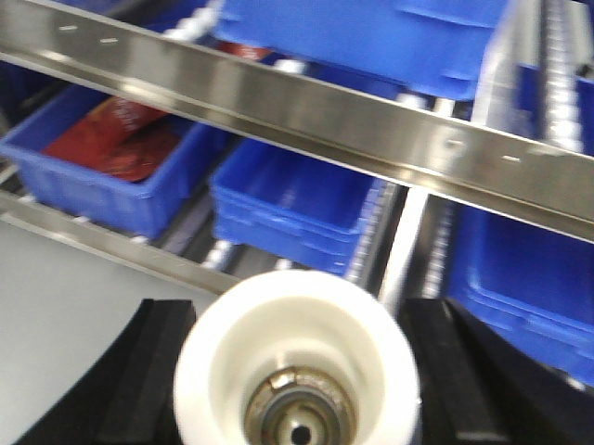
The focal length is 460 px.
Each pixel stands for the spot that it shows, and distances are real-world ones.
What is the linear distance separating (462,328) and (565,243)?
3.570 ft

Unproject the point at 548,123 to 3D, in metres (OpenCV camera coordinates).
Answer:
(0.295, -0.098, 0.541)

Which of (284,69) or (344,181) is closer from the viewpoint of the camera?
(284,69)

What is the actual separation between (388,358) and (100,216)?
1.095 meters

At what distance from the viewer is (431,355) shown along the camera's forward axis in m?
0.094

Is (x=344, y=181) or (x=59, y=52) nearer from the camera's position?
(x=59, y=52)

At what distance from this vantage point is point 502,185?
495mm

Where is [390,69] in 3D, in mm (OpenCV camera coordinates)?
(106, -157, 523)

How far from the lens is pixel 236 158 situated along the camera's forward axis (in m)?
0.978

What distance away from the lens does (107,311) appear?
117.2 cm

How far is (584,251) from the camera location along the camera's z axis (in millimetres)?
1024

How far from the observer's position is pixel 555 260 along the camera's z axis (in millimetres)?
1017

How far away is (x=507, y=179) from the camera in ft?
1.598

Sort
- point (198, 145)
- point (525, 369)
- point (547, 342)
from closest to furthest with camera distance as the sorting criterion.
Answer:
1. point (525, 369)
2. point (547, 342)
3. point (198, 145)

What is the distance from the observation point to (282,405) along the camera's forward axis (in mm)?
108

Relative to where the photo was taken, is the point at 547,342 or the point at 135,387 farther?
the point at 547,342

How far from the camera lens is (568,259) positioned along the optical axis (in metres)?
1.016

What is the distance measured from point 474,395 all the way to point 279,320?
4.8cm

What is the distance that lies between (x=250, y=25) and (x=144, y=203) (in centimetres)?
54.6

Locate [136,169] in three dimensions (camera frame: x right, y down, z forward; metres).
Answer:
(-0.374, -0.090, 1.082)

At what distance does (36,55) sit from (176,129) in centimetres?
56.8

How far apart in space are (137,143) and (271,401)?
1.108 metres

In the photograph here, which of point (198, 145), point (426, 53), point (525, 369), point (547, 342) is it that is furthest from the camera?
point (198, 145)
